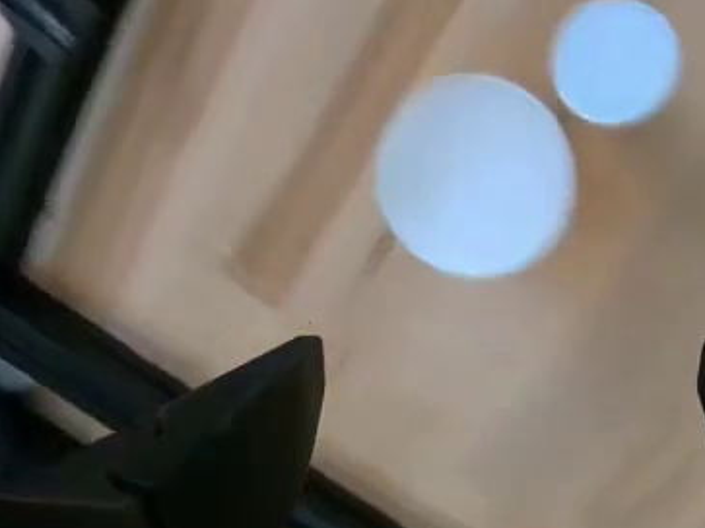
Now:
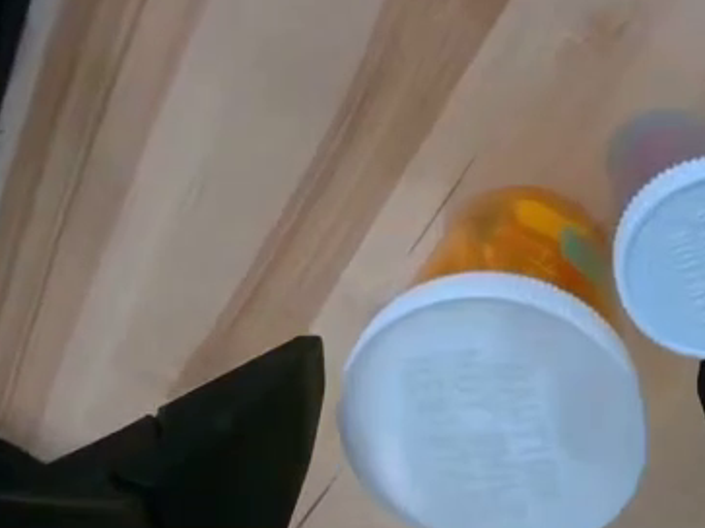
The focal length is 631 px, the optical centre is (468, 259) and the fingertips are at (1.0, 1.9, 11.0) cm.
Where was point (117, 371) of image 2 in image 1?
[183, 255]
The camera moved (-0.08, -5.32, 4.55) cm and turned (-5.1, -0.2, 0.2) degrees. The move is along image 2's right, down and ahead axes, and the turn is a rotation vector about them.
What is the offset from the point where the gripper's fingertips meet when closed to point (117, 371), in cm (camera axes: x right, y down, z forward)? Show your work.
In image 1: (183, 255)
Lens distortion: small
With the camera's turn undone = (183, 255) rotated by (5.1, 0.2, -0.2) degrees = (184, 200)
Disparity in y = 200 − 371 = -171 px
Pixels from centre = 200 − 259 = -59 px
Depth = (focal length × move down − pixels from centre × move ahead) ÷ disparity = (631 × (-5.32) − (-59) × 4.55) ÷ (-171) = (-3356.92 − (-268.45)) ÷ (-171) = -3088.47 ÷ (-171) = 18.1 cm
Right of the camera ≈ -10.2 cm
Down from the camera ≈ 3.3 cm
Offset = (right, down, depth) − fingertips = (-10.2, 3.3, 18.1) − (1.0, 1.9, 11.0) = (-11.2, 1.4, 7.1) cm
Between the fingers? no
